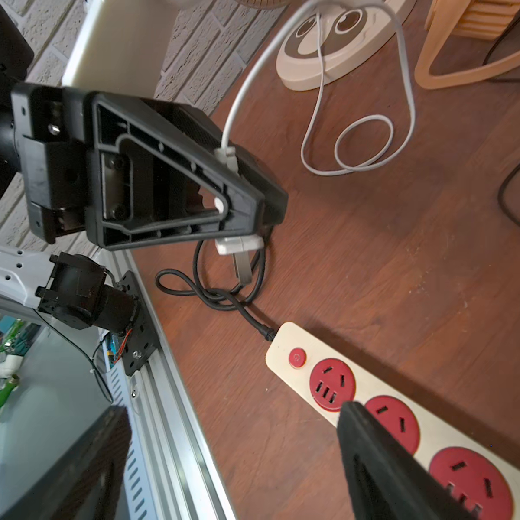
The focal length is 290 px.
Assuming they are the same real size, which would fill more of this camera's frame, the red button at <297, 354> or the power strip at <485, 482>? the power strip
With focus locked on the power strip at <485, 482>, does the red button at <297, 354> sit behind the focus or in front of the focus? behind the focus
In a mirror-image copy of the picture, is the power strip at <485, 482> farther right than the red button at <297, 354>? no
If the red button at <297, 354> were turned to face toward the power strip at <485, 482>, which way would it face in the image, left or right? right
Ranked by vertical place in the image, with rank 1 nearest the top edge, which of the red button at <297, 354> or the power strip at <485, 482> has the lower-numbered rank? the red button
